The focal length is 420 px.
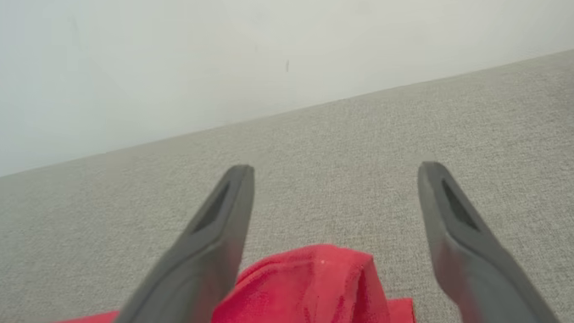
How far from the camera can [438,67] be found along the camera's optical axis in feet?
1.79

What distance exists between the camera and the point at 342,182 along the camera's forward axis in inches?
10.98

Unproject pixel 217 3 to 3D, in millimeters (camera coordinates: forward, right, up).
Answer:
(567, -89, 207)

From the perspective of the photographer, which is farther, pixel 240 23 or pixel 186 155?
pixel 240 23

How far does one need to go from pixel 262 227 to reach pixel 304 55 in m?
0.37

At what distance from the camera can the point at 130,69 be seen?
64.2 centimetres

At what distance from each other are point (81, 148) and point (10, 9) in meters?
0.22

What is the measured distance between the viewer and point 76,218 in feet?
1.14

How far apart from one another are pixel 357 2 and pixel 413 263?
1.361 ft

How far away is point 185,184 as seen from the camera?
34.5cm

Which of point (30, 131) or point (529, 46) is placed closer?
point (529, 46)

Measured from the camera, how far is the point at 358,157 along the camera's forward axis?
0.30 m

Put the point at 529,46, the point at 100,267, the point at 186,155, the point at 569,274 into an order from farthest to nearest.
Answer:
the point at 529,46 > the point at 186,155 > the point at 100,267 > the point at 569,274

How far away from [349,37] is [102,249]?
0.40 m

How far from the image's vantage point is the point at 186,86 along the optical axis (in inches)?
25.15

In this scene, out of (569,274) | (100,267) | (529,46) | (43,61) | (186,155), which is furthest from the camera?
(43,61)

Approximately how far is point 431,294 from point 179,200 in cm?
20.5

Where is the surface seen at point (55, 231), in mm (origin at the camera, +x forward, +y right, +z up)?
(338, -172, -53)

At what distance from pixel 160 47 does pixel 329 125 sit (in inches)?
13.85

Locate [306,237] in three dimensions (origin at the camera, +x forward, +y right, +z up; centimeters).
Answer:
(24.4, 1.2, -4.4)

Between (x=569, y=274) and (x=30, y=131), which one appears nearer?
(x=569, y=274)

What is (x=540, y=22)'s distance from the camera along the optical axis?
488mm

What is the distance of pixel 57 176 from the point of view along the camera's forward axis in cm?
44.4
